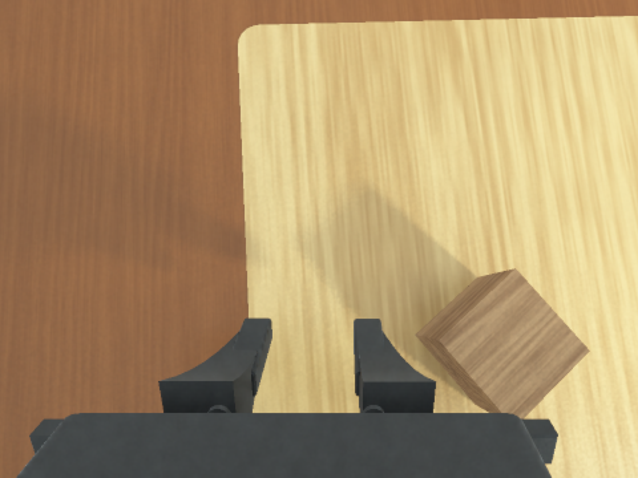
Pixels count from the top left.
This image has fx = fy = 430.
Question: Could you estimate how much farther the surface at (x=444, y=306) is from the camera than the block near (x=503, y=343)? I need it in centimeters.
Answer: 3.8 cm

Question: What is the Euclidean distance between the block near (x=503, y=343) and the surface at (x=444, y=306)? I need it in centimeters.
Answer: 4.0 cm

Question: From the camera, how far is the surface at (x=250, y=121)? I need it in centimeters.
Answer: 19.2 cm

